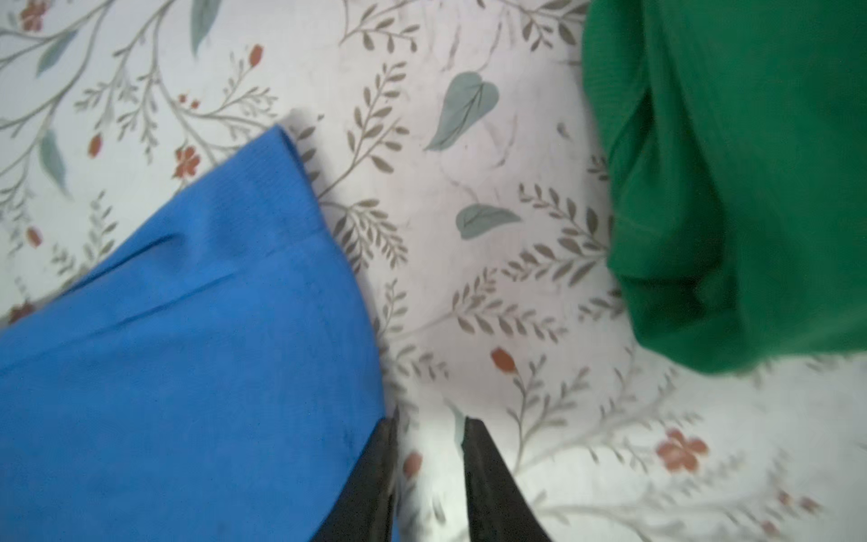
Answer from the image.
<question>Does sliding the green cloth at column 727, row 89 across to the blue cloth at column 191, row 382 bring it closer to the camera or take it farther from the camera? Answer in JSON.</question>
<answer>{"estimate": "farther"}</answer>
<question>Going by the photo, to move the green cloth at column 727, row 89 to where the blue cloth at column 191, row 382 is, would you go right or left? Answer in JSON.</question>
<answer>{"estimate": "left"}</answer>
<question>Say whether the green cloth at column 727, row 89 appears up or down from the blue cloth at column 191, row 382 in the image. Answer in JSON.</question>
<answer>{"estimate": "up"}</answer>
